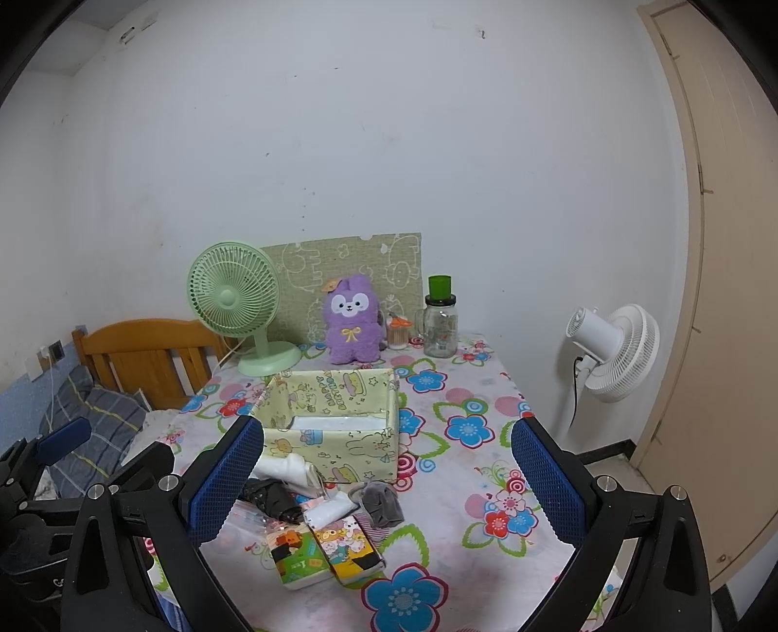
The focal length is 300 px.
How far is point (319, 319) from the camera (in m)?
0.826
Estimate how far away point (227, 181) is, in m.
0.672
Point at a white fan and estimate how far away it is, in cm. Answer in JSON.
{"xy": [620, 345], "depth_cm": 62.3}
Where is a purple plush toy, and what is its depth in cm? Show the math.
Position in the image: (355, 334)
Edges: (325, 321), (376, 316)
Size in the image = sqrt((376 - 325)^2 + (321 - 316)^2) = 51 px
Real size ≈ 12.6 cm
Depth = focal length * real size / size in the image = 300 * 12.6 / 51 = 74.1 cm
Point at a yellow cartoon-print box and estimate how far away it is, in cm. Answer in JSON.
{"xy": [333, 417], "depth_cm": 49.5}
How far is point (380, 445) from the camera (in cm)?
33.7
